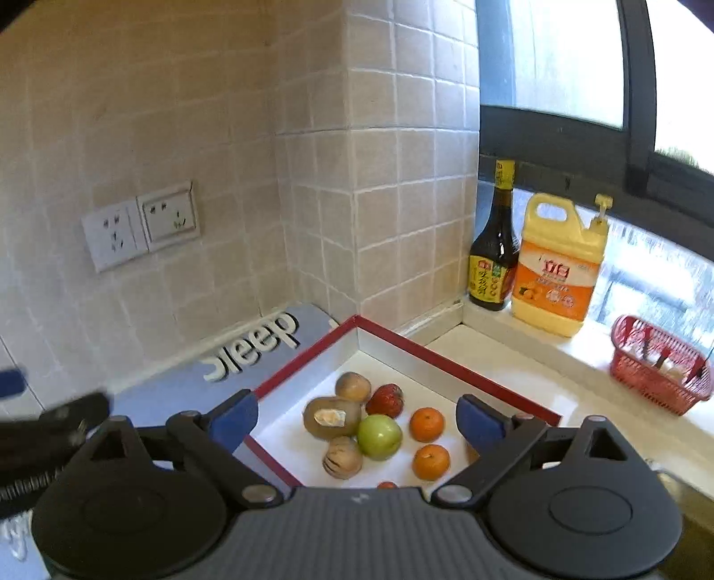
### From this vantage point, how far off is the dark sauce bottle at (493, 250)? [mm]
534 millimeters

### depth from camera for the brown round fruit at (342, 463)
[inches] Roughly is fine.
12 inches

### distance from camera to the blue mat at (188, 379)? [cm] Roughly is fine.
46 centimeters

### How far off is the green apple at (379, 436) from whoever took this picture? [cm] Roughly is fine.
33 centimeters

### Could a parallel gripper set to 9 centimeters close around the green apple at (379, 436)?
Yep

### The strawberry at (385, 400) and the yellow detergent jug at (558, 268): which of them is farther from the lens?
The yellow detergent jug

